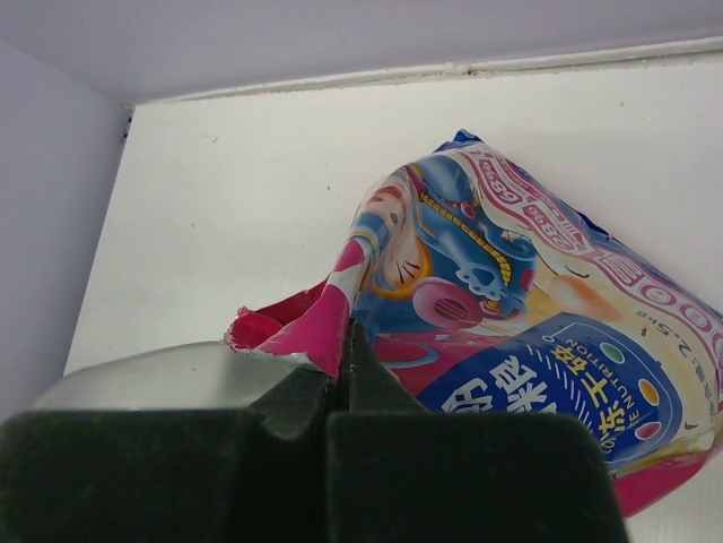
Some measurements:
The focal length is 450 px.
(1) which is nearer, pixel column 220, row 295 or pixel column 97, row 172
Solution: pixel column 220, row 295
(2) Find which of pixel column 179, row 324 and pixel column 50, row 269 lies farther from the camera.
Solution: pixel column 50, row 269
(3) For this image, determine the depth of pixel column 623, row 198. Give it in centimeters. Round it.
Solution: 39 centimetres
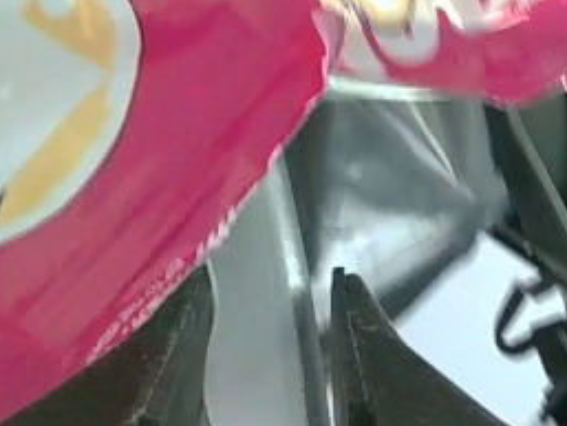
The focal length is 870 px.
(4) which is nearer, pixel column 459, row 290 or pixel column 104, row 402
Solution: pixel column 104, row 402
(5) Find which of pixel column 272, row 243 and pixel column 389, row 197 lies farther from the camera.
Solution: pixel column 389, row 197
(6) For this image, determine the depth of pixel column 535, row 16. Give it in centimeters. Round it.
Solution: 19 centimetres
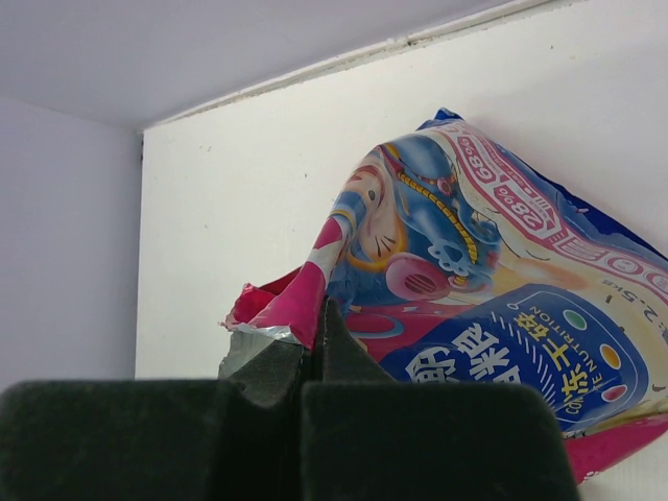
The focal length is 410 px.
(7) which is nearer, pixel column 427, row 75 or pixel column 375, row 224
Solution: pixel column 375, row 224
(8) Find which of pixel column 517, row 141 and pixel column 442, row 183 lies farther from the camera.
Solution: pixel column 517, row 141
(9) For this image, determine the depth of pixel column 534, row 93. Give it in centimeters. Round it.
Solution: 39 centimetres
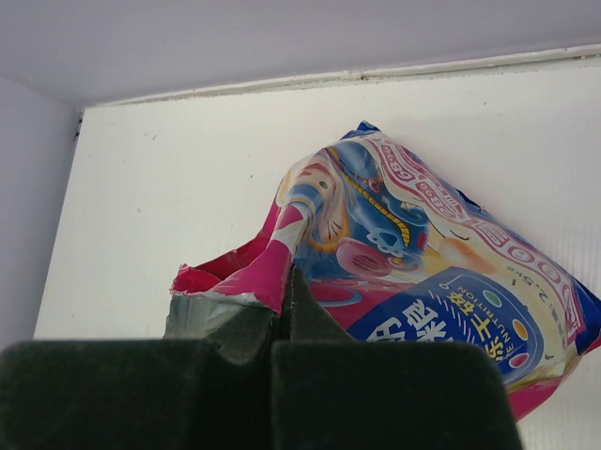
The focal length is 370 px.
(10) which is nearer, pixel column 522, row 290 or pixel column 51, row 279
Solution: pixel column 522, row 290
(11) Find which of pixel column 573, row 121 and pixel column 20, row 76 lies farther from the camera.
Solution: pixel column 20, row 76
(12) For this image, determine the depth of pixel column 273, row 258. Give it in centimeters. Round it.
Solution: 14 centimetres
